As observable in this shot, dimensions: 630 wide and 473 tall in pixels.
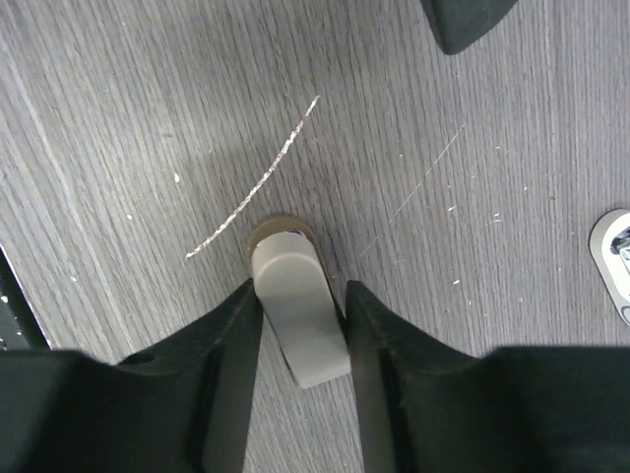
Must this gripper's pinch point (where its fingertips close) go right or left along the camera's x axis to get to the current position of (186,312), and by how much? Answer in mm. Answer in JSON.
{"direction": "left", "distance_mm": 48}

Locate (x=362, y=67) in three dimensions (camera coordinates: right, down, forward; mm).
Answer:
(20, -65, 144)

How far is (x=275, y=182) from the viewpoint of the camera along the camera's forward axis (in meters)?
0.15

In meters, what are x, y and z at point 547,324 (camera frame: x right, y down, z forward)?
(0.119, 0.042, 0.191)

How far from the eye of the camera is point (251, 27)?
0.14 m

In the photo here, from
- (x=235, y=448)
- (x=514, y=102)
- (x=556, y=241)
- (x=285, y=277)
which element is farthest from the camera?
(x=556, y=241)

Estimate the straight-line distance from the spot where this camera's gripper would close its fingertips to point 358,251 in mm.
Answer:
30

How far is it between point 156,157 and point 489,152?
0.439 feet

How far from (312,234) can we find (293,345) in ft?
0.15

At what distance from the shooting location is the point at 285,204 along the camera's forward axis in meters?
0.15

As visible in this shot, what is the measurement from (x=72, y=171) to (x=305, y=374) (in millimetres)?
111

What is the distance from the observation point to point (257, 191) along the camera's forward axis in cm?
15.0

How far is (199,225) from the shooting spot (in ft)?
0.49

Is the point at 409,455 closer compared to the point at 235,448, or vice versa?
the point at 409,455

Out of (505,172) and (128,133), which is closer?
(128,133)

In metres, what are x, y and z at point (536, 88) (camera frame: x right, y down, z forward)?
(0.094, -0.063, 0.158)

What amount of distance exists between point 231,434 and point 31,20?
0.14 m

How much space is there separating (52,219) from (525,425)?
158mm

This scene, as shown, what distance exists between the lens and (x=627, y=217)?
17.3 centimetres

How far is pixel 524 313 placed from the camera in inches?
7.36

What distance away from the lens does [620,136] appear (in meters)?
0.17

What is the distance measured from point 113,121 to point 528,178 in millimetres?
169

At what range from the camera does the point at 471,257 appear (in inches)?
6.84

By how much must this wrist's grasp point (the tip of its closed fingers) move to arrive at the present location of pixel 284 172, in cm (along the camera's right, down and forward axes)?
(-0.7, -4.4, 0.1)

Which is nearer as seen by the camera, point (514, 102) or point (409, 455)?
point (409, 455)

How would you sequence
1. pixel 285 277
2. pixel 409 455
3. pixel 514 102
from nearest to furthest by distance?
pixel 409 455 < pixel 285 277 < pixel 514 102

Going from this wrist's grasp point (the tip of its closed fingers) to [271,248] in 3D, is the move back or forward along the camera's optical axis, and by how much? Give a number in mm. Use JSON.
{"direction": "back", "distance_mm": 26}
